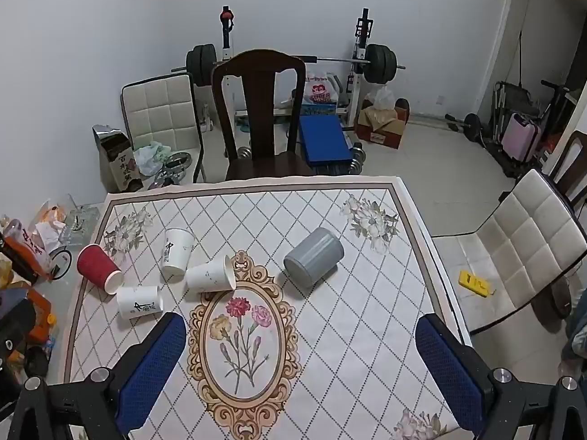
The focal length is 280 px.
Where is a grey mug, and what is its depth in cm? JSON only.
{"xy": [314, 257], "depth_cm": 51.7}
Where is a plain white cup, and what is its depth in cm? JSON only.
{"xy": [210, 275], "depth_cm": 49.7}
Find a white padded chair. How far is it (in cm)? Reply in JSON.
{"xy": [528, 245], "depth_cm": 76.4}
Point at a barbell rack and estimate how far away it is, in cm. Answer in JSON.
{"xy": [360, 46], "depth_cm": 167.7}
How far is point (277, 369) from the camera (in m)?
0.45
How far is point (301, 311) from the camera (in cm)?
52.3
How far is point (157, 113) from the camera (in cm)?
118.2
